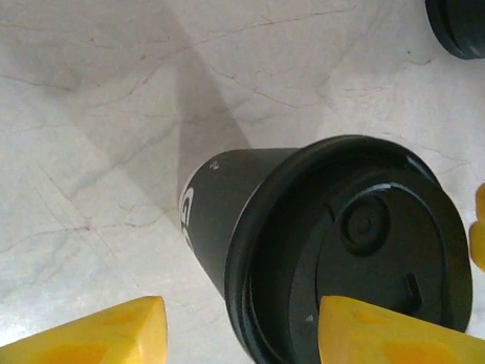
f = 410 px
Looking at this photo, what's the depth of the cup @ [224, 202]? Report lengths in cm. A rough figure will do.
14 cm from the camera.
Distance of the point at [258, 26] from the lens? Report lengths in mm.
That's 226 mm.
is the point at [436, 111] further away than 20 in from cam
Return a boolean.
false
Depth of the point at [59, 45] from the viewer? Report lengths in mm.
Maybe 185 mm.
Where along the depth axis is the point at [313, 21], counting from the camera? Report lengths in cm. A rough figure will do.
Maybe 24 cm.
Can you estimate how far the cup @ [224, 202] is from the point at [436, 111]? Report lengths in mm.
It's about 217 mm.
